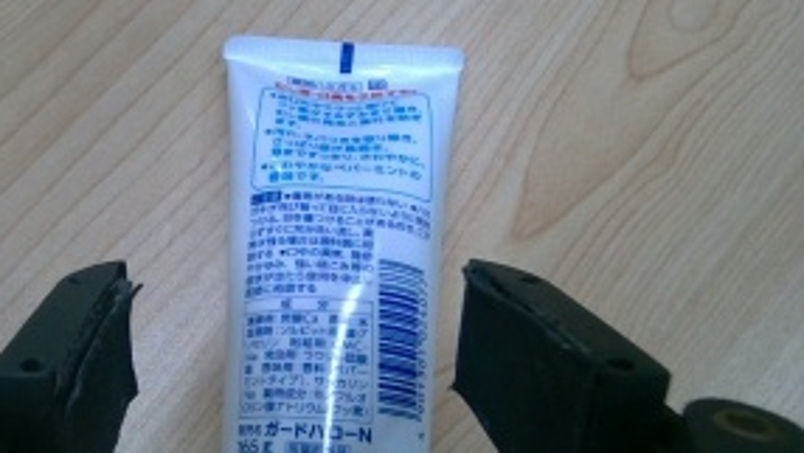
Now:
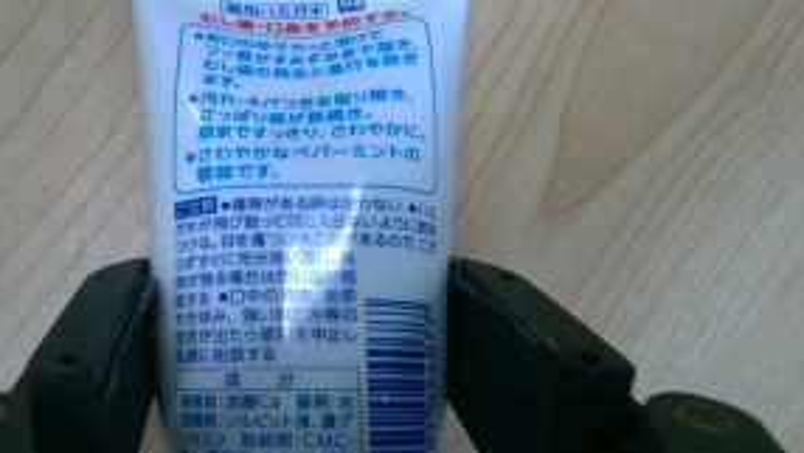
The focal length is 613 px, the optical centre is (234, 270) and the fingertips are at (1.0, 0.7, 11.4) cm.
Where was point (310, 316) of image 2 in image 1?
[341, 267]
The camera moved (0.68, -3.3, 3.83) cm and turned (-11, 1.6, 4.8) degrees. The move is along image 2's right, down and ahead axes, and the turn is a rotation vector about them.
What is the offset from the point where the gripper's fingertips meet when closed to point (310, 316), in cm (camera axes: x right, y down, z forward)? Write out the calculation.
Match in image 1: (341, 267)
Lens distortion: small
Without the rotation = (341, 267) rotated by (11, -1.6, -4.8) degrees = (320, 140)
Disparity in y = 140 - 316 = -176 px
Pixels from centre = 140 - 270 = -130 px
Depth = (focal length × move down - pixels from centre × move ahead) / disparity = (613 × (-3.3) - (-130) × 3.83) / (-176) = (-2022.9 - (-497.9)) / (-176) = -1525 / (-176) = 8.7 cm
Right of the camera = (x - centre x) × depth / focal length = (310 - 234) × 8.7 / 613 = 1.1 cm
Down from the camera = (y - centre y) × depth / focal length = (316 - 270) × 8.7 / 613 = 0.7 cm
From the fingertips = (right, down, depth) - fingertips = (1.1, 0.7, 8.7) - (1.0, 0.7, 11.4) = (0.1, 0.0, -2.7) cm
If I closed now, would that point be between the fingertips? maybe
